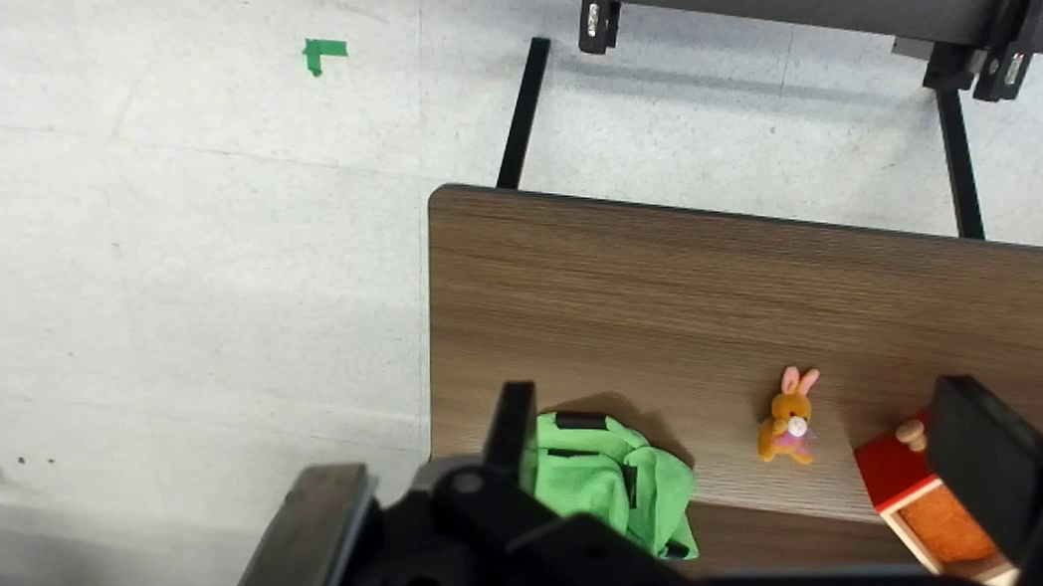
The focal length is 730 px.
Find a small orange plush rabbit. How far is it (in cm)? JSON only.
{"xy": [783, 429], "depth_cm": 68.2}
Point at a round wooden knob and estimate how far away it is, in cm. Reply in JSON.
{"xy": [912, 427], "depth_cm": 69.6}
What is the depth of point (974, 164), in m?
1.33
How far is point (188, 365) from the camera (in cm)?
171.2
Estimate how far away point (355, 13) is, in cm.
131.1
